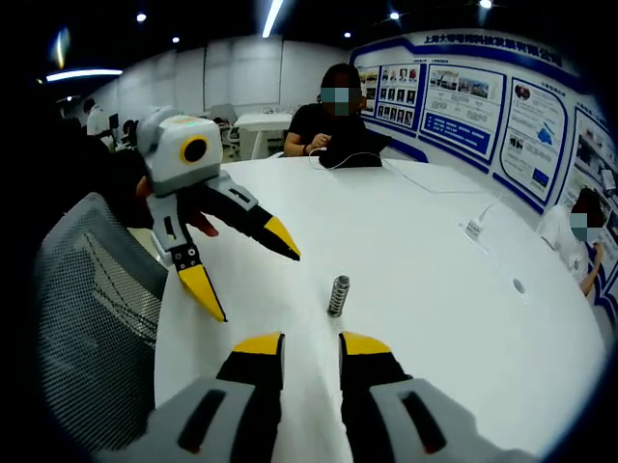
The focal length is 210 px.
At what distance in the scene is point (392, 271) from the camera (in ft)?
0.897

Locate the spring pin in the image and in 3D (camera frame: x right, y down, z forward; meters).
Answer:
(337, 294), at (0.025, 0.056, 0.195)

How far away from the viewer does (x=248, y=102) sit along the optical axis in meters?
3.443

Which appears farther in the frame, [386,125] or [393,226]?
[386,125]

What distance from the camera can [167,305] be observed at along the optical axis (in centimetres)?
19.7

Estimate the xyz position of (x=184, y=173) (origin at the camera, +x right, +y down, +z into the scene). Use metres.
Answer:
(-0.112, -0.057, 0.147)

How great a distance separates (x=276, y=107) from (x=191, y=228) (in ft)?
14.482

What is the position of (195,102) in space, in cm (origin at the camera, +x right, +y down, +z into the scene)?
(-245.5, -285.3, 303.3)

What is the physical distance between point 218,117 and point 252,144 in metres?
1.796

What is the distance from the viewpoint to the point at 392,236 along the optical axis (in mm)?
340

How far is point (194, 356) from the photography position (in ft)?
0.512

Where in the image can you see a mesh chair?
[87,319]

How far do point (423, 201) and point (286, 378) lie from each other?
0.504m

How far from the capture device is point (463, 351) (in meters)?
0.166

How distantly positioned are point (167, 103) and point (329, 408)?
5081 mm

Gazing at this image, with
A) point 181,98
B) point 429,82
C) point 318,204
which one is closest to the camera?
point 318,204

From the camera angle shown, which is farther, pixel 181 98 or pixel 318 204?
pixel 181 98

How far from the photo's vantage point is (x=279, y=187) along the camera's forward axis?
0.464m

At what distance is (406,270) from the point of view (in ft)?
0.903
